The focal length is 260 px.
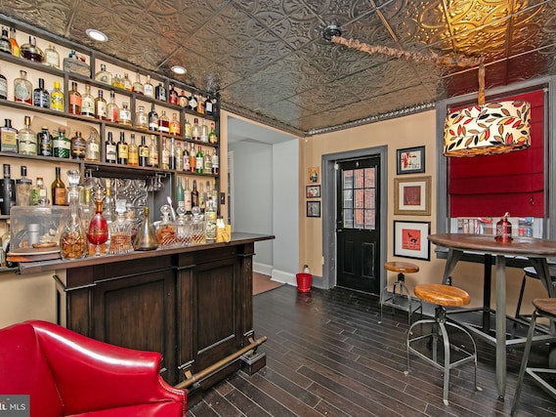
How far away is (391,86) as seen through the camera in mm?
2866

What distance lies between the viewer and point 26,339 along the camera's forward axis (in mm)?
1055

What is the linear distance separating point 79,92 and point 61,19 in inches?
19.1

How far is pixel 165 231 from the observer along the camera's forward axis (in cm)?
178

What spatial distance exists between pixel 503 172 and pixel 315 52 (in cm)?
247

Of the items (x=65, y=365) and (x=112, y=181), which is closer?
(x=65, y=365)

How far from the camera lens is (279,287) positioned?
4435 mm

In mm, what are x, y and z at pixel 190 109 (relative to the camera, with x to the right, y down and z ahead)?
(-942, -1056, 2786)

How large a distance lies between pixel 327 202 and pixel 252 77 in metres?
2.41

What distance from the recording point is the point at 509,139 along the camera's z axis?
5.99 ft

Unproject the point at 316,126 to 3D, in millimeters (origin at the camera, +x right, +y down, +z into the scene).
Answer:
(626, -1352, 4317)

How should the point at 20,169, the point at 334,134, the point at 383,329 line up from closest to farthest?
the point at 20,169, the point at 383,329, the point at 334,134

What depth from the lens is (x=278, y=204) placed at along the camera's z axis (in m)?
4.86

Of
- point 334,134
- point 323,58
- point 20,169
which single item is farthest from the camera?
point 334,134

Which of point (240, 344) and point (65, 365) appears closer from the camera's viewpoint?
point (65, 365)

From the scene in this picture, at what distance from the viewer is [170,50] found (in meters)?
2.17

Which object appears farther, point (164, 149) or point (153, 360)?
point (164, 149)

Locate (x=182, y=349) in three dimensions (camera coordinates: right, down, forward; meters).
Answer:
(-0.66, 0.97, 1.79)

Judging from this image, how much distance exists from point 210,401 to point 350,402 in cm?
98

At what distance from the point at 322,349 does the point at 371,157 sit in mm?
2823

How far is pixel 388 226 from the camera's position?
3793mm

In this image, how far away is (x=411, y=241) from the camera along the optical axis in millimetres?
3574

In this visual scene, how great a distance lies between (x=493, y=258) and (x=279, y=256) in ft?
10.00
